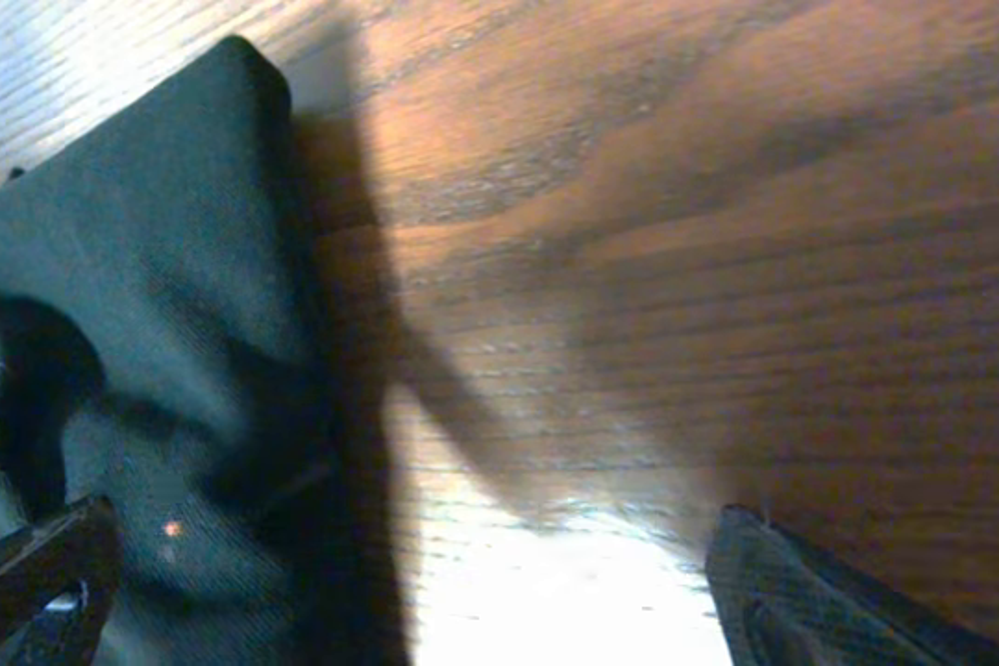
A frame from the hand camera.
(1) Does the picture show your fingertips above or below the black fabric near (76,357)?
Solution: Below
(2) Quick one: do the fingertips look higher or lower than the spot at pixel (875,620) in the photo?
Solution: Higher
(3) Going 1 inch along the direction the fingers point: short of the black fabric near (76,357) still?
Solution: Yes
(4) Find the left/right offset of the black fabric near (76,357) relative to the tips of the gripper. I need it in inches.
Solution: left 3.5
